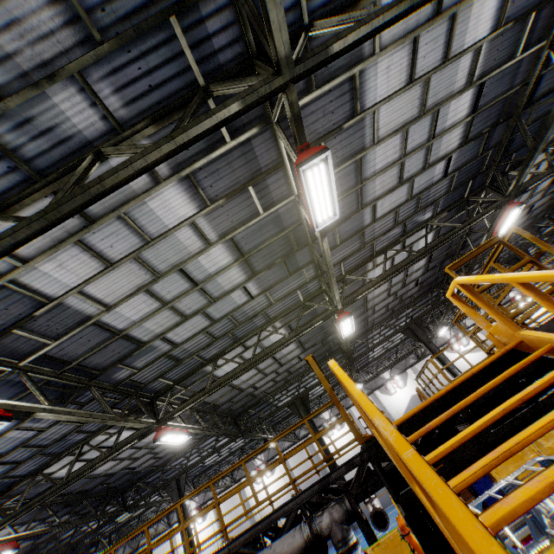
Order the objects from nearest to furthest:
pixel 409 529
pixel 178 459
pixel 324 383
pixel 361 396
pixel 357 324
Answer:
1. pixel 361 396
2. pixel 324 383
3. pixel 409 529
4. pixel 357 324
5. pixel 178 459

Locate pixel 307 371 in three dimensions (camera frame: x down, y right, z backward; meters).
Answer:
(5.67, 1.84, -16.58)

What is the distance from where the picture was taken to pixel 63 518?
14898mm

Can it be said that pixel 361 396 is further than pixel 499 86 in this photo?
No

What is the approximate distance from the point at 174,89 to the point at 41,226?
107 inches

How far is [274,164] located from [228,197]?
1.24m

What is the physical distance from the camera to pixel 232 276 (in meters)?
7.79

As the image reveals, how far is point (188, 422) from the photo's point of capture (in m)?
11.6

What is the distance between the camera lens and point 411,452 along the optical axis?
1630 millimetres

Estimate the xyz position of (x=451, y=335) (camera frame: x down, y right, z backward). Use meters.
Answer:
(6.18, 18.46, -29.31)

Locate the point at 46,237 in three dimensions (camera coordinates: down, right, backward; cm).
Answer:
(-69, -401, -482)

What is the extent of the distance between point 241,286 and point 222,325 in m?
1.84

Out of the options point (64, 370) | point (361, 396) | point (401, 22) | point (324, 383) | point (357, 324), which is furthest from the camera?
point (357, 324)

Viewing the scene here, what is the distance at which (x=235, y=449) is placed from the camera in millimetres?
22453

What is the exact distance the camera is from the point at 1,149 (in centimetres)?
373

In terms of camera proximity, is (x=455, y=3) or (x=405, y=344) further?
(x=405, y=344)

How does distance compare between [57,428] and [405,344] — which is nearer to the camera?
[57,428]

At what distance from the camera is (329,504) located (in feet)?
20.2

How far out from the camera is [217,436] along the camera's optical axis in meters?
16.1

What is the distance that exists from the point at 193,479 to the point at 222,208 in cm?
2455

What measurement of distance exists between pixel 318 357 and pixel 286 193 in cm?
1189

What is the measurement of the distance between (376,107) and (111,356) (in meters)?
9.15

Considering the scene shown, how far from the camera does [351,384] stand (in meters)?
2.82
